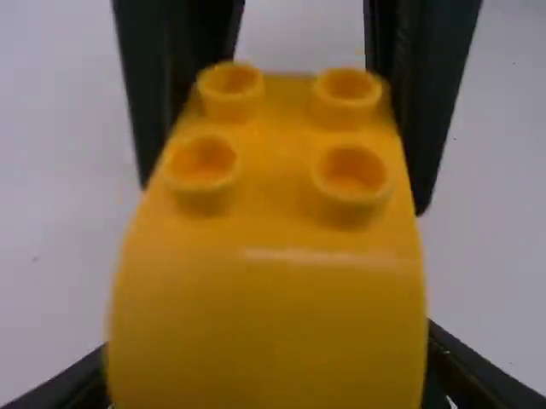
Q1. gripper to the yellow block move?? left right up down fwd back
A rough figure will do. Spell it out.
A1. left: one millimetre, up: fifty-one millimetres, back: forty-four millimetres

